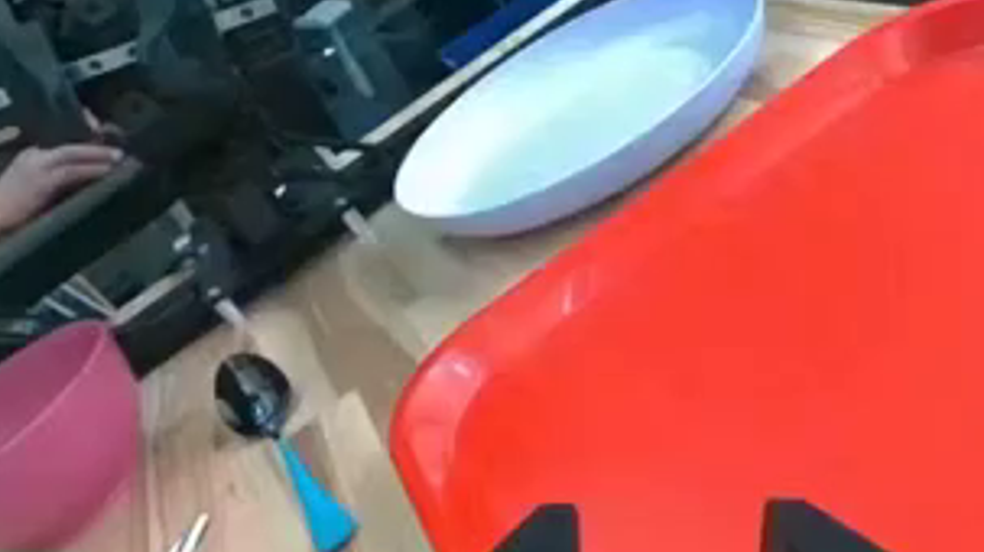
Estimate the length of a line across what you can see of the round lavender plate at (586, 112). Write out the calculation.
Physical size ≈ 23.3 cm
Edge pixels: (415, 213), (761, 6)
Size in pixels = sqrt((761 - 415)^2 + (213 - 6)^2) = 403 px
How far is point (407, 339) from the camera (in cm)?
56.7
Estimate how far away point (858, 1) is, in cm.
60.3
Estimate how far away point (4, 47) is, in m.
0.502
